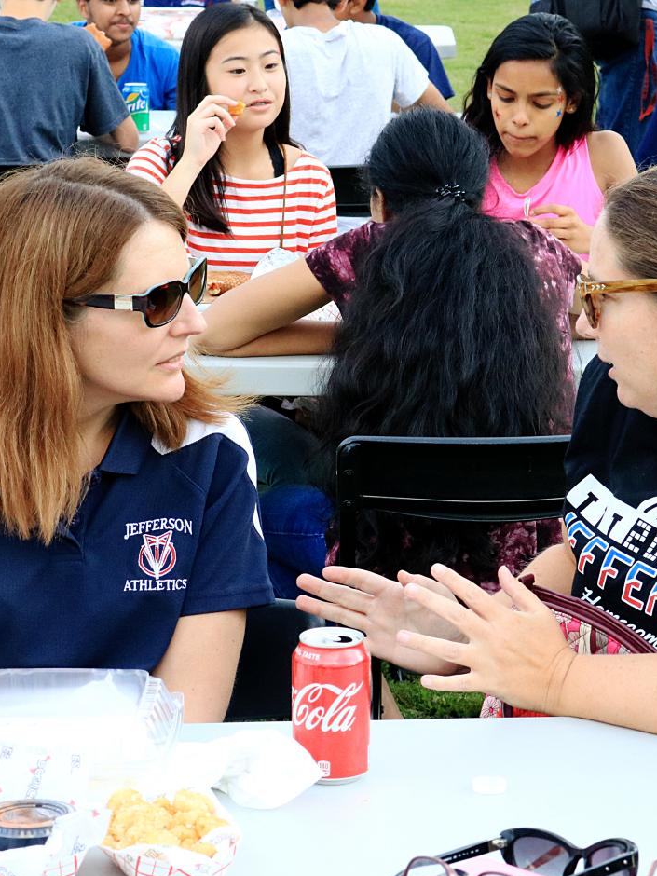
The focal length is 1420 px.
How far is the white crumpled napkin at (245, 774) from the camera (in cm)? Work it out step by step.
Edges: (166, 773), (322, 773)
True size ≈ 17.5 cm
Apparent size = 322 - 166 = 156 px
Depth = focal length · true size / apparent size = 1420 · 17.5 / 156 = 159.3 cm
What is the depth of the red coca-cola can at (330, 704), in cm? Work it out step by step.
Edges: (330, 625), (330, 782)
True size ≈ 17.6 cm
Apparent size = 782 - 625 = 157 px
Depth = focal length · true size / apparent size = 1420 · 17.6 / 157 = 159.2 cm
